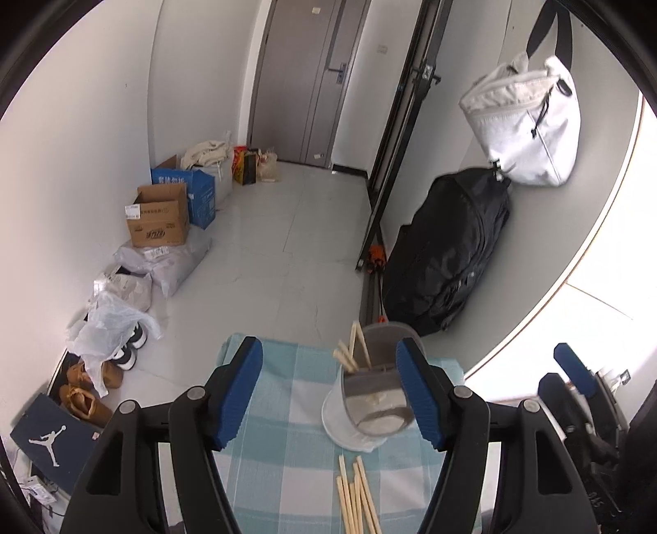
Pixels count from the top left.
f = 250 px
Question: Quick one: the loose chopsticks at 357,497 nearer the lens than the point at 320,274? Write 1 for yes and 0 for no.
Answer: 1

Question: Give the range difference of the point at 263,142 relative to the point at 221,387. (in metres)
Answer: Around 2.066 metres deeper.

Question: I want to know how far the checked table at 283,415 is from the loose chopsticks at 357,497. (in metres)
Answer: Roughly 0.166 metres.

Question: I'd like to know which is nearer the camera: the checked table at 283,415 or the point at 273,142.
Answer: The checked table at 283,415 sits closer.

Question: How much distance separates the camera from the point at 154,374 in metres?
Answer: Looks like 0.662 metres.

